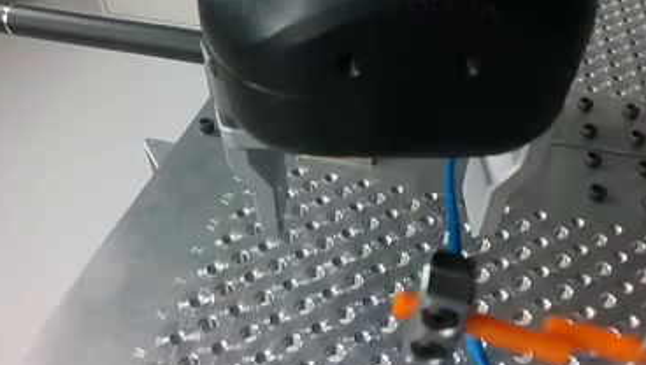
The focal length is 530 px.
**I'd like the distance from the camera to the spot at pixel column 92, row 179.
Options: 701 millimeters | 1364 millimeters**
1364 millimeters

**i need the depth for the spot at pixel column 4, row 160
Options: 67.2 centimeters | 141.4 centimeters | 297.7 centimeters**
141.4 centimeters

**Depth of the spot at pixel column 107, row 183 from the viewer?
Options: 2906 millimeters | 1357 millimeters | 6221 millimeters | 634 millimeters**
1357 millimeters

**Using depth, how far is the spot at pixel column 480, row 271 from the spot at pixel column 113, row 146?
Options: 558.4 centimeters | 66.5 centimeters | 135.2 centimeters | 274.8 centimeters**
135.2 centimeters

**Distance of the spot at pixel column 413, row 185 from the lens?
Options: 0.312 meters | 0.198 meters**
0.312 meters

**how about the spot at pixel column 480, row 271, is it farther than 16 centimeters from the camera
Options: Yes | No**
Yes

